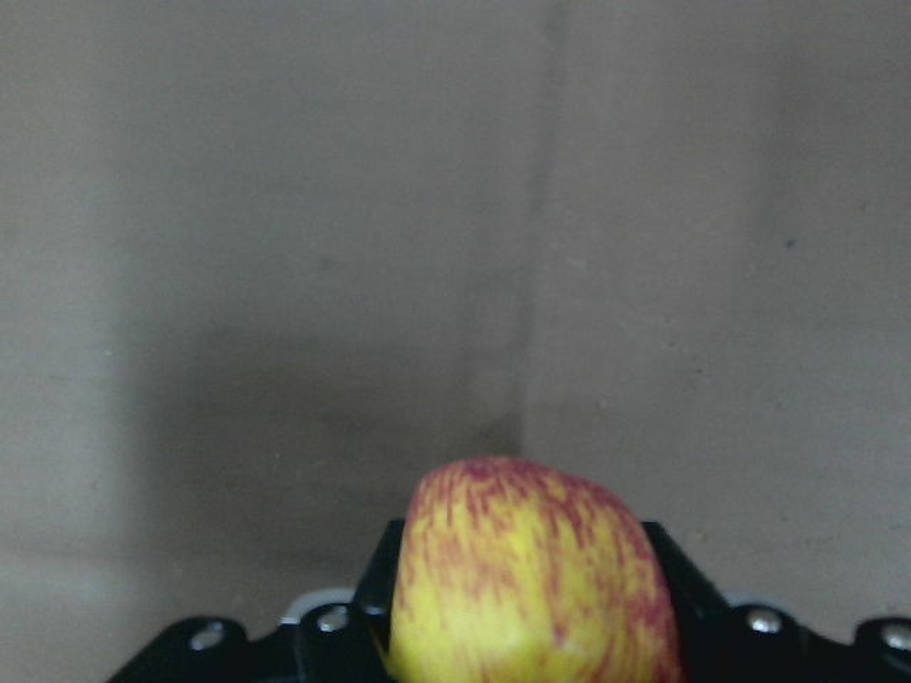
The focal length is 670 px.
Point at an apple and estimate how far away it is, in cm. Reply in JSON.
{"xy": [530, 582], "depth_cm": 10.7}
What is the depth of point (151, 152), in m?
0.16
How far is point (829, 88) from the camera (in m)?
0.15
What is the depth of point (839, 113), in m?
0.15
